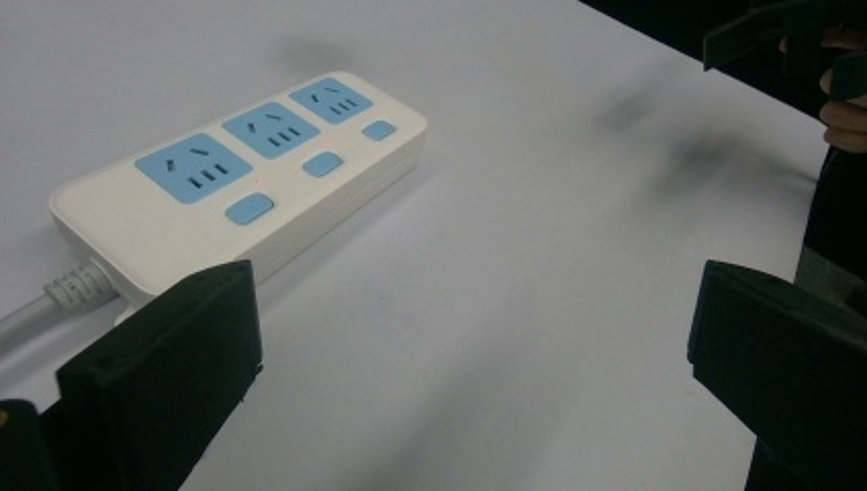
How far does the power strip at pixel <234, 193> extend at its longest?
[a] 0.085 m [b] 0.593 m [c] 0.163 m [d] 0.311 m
[c]
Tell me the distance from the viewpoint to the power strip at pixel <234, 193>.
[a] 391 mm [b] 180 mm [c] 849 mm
[b]
